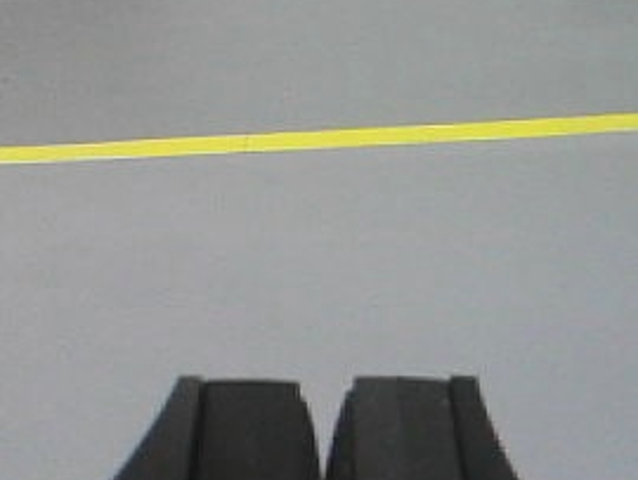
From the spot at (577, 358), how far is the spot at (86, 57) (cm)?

It's about 116.2 centimeters.

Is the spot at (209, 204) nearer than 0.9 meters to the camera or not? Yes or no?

no

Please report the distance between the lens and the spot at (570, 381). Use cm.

Close to 139.7 centimeters.

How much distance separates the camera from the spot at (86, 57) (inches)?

I'd say 85.5 inches.

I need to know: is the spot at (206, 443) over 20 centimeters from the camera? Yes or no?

no

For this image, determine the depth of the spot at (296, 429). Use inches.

Depth: 4.8 inches.

